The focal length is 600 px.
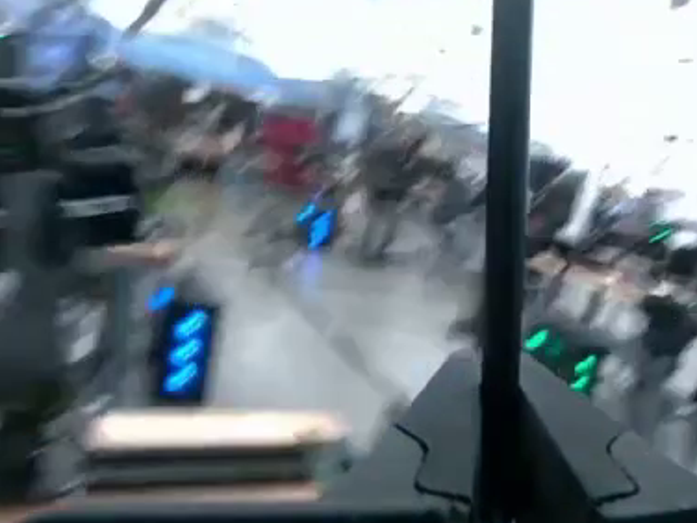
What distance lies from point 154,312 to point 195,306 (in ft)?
0.553

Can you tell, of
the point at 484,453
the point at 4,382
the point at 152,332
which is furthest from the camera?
the point at 152,332

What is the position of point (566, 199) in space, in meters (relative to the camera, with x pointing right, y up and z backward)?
(1.509, 0.433, -4.006)

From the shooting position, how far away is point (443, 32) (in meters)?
5.152

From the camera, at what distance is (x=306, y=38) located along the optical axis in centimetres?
535.6

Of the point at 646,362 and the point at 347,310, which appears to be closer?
the point at 646,362

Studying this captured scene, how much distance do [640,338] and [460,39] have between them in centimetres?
311.5

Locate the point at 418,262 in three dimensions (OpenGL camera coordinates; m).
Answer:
(0.658, -0.008, -5.555)

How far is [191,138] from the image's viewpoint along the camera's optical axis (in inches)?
224.09

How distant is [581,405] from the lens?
0.077 m

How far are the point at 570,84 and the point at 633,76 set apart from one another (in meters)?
0.409

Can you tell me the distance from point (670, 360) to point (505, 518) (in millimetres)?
3536

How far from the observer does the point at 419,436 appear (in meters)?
0.071

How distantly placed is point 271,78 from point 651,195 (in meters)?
3.370

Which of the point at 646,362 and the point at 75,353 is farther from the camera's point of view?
the point at 646,362

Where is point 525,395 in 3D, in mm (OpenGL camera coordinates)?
(25, -19, -82)

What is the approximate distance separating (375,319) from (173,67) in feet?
9.466

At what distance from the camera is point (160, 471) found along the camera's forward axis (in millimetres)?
702

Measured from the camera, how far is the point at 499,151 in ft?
0.275

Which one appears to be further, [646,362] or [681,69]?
[681,69]

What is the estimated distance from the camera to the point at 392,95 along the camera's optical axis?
535.7 cm

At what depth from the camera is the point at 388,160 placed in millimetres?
5480

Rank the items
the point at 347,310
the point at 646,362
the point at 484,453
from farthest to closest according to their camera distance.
the point at 347,310
the point at 646,362
the point at 484,453
